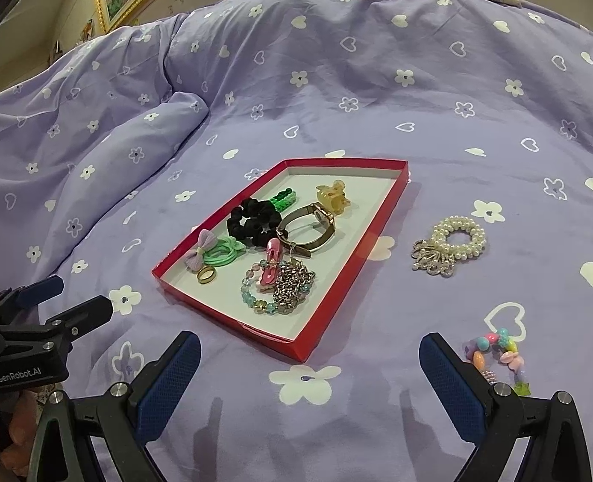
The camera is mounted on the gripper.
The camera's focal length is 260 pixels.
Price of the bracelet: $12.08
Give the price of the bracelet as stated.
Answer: $12.08
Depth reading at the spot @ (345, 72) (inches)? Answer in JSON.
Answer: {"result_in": 19.1}
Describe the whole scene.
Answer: A shallow red-rimmed box holding jewelry and hair accessories sits on purple fabric patterned with white flowers and hearts. A pearl bracelet and a colorful beaded bracelet lie on the fabric to its right. Black gripper parts with dark blue pads are visible along the lower edge and left side.
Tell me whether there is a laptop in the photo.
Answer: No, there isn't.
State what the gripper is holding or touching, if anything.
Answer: The gripper isn't holding anything; its jaws are open.
